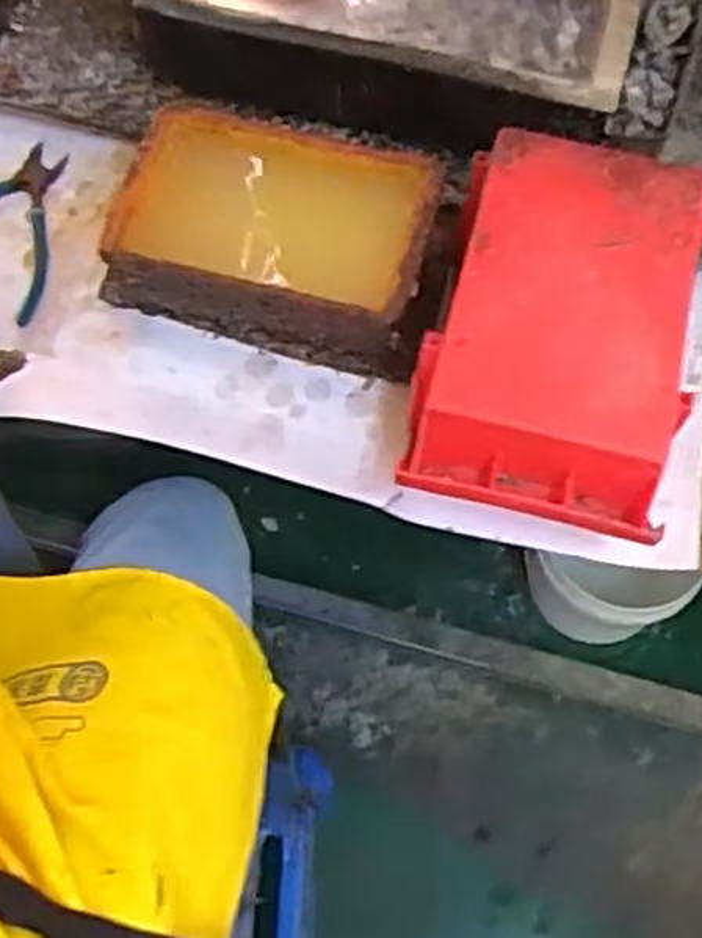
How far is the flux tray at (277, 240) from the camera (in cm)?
68.9
